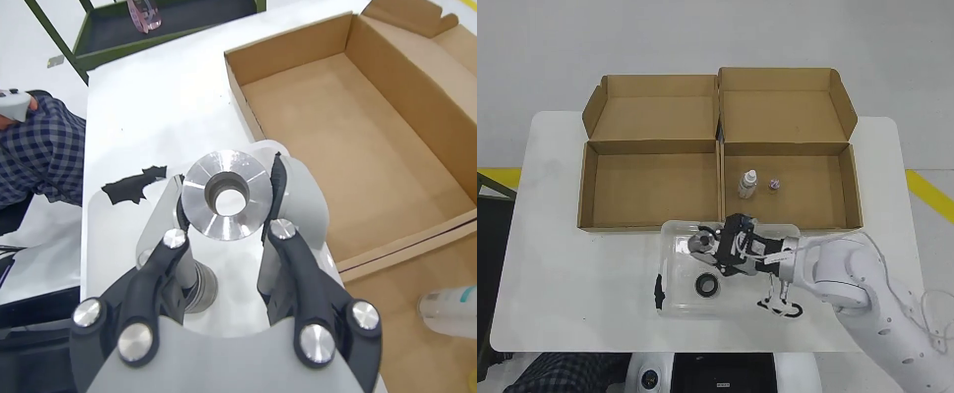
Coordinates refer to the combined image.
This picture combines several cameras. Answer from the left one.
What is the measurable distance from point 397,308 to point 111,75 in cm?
59.2

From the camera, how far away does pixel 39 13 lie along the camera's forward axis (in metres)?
0.575

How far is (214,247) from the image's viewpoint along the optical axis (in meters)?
0.297

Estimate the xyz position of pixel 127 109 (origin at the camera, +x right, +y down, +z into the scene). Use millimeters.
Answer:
(-201, -156, 415)

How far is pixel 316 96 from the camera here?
358mm

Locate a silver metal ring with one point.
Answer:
(246, 174)

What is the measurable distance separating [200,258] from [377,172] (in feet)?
0.794

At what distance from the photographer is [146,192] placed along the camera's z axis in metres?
0.247

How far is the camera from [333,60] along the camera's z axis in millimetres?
383

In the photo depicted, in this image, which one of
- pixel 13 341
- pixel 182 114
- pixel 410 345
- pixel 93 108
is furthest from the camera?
pixel 13 341

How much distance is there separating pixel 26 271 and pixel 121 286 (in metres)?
0.691

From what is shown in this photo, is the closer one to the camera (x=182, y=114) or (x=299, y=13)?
(x=182, y=114)

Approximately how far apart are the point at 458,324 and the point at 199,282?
0.207 metres

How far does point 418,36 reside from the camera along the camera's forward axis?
37.0cm

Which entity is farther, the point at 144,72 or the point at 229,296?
the point at 144,72

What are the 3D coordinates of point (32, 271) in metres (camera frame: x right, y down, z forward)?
(-0.495, 0.179, 0.567)

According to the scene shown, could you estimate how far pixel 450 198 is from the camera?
0.271m

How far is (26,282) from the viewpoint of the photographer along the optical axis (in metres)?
0.552
